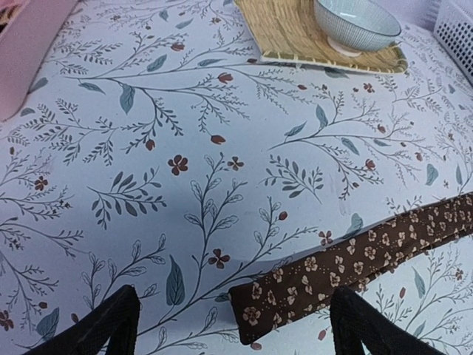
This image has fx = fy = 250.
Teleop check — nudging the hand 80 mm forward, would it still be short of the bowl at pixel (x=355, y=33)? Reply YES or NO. YES.
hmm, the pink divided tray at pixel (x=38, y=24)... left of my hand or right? Left.
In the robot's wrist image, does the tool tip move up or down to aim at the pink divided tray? Up.
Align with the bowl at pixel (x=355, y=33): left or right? Right.
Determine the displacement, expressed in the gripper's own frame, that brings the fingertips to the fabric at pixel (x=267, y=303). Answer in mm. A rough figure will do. 20 mm right; 43 mm down; 29 mm forward.
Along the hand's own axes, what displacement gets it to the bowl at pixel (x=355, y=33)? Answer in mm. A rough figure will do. 125 mm right; 127 mm up; 193 mm forward.
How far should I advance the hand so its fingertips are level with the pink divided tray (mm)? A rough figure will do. 199 mm.
